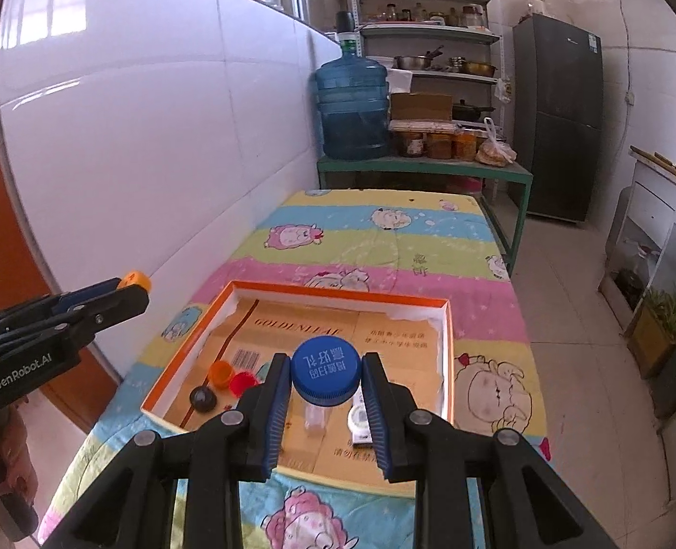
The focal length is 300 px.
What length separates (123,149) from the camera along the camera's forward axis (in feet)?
0.924

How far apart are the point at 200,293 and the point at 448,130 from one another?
0.977m

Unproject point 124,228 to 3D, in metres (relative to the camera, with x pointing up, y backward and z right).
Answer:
(0.062, -0.307, -0.277)

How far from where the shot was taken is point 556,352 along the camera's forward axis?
0.863m

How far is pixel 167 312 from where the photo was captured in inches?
15.51

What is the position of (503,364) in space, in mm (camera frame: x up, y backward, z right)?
(-102, -291, 192)

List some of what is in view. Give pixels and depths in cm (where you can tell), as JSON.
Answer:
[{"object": "red cap", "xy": [242, 382]}, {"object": "tabletop", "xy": [398, 248], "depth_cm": 51.4}, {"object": "blue cap", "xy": [326, 370], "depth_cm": 11.4}, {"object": "orange-rimmed box", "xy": [446, 348], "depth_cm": 30.2}, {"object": "black cap", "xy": [201, 399], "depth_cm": 26.9}, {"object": "small clear tube", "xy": [314, 415]}]

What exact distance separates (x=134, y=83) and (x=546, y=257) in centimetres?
183.2

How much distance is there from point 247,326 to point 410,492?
0.281 m

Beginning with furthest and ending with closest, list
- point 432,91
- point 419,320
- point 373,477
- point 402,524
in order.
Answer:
point 432,91 > point 419,320 > point 373,477 > point 402,524

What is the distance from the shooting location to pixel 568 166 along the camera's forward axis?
146.3 centimetres

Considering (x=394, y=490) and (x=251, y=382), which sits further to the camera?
(x=251, y=382)

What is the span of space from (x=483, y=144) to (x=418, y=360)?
982 millimetres

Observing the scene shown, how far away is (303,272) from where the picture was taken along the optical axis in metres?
0.470

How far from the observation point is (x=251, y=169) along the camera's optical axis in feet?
2.011

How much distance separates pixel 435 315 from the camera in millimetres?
351

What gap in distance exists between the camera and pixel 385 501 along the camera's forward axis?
0.617 ft

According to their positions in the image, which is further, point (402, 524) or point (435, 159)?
point (435, 159)
